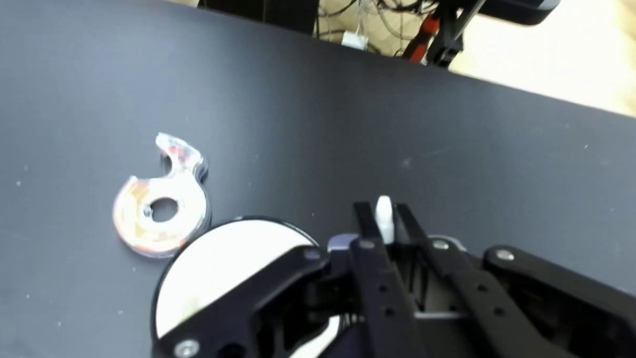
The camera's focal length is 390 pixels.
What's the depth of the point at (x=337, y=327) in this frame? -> Its depth is about 19.6 cm.
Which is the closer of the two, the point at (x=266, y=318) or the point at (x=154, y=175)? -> Closer: the point at (x=266, y=318)
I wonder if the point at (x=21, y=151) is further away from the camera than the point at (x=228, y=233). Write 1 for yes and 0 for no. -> 1
